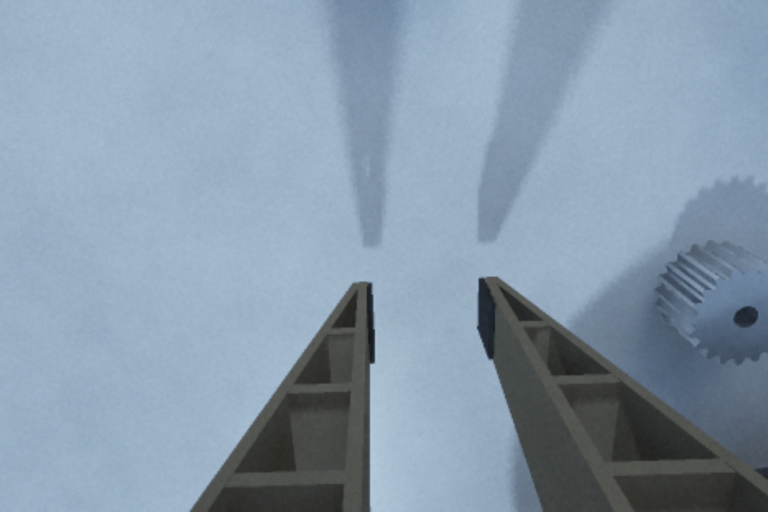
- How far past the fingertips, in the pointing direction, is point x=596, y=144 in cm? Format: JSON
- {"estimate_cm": 1.8}
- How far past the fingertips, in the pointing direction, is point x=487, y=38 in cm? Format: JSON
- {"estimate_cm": 1.8}
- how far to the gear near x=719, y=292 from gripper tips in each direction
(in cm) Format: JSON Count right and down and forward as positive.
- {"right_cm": 7.8, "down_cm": -0.5, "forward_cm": -0.1}
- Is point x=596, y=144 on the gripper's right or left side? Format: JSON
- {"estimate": "right"}
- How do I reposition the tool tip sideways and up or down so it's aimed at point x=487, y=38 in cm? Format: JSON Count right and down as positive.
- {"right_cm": 1.6, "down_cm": -6.9}
